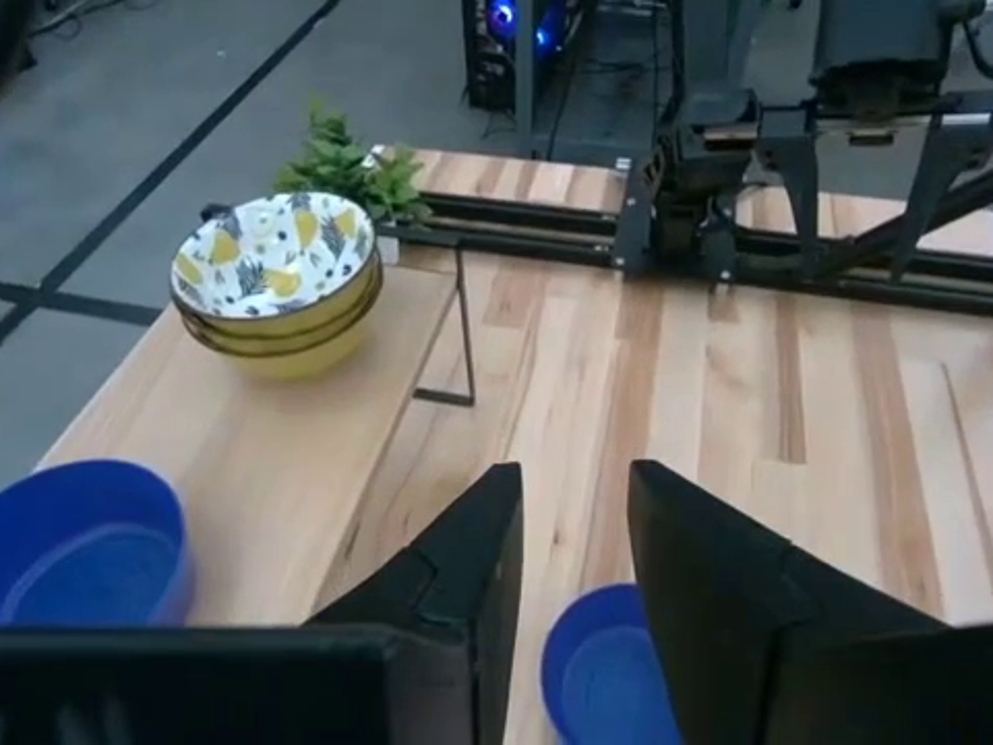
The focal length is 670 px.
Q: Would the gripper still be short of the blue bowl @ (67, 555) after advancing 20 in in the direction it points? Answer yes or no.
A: no
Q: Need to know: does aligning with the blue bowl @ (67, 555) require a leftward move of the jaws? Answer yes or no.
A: yes
